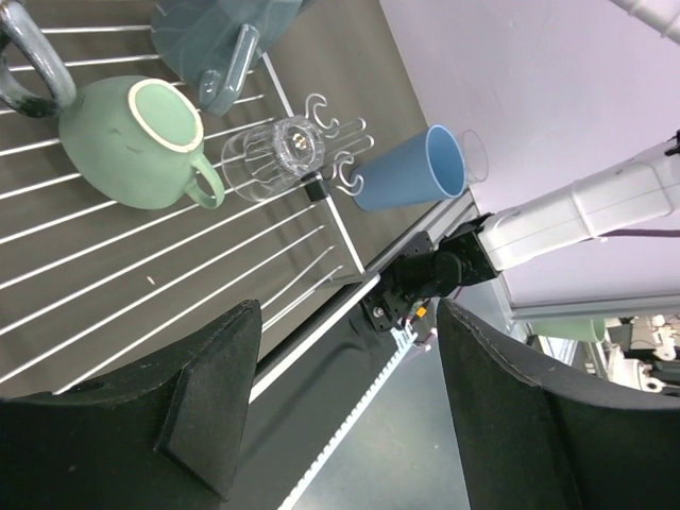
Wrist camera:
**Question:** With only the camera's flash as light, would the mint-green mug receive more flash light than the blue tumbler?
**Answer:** yes

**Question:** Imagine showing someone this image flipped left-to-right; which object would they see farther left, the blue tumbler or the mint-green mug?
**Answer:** the blue tumbler

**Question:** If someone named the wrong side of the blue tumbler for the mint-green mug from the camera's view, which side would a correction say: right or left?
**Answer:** left

